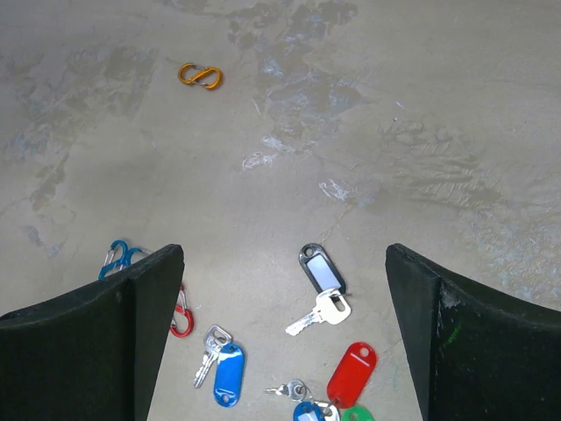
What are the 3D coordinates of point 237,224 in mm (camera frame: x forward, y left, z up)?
(297, 42, -8)

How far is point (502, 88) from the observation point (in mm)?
246

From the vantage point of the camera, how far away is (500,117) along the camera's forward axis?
243mm

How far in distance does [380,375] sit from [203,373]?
14.2 cm

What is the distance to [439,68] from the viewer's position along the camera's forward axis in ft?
0.865

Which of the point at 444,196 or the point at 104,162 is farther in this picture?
the point at 104,162

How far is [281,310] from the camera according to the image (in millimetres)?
270

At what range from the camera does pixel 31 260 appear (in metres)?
0.373

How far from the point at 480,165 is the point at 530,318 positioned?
0.660 feet

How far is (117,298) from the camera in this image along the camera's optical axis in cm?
9.3

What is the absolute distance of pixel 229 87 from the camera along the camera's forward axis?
327 mm

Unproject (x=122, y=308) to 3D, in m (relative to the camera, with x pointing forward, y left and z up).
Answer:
(0.095, 0.046, -0.026)

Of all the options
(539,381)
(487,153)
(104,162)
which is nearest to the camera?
(539,381)

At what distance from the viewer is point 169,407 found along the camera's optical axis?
0.286 metres

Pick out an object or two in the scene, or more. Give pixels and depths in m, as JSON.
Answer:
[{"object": "red tag", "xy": [352, 373], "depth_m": 0.242}]

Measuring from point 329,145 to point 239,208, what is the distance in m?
0.093

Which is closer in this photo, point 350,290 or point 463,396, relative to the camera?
point 463,396

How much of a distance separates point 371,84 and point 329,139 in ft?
0.185
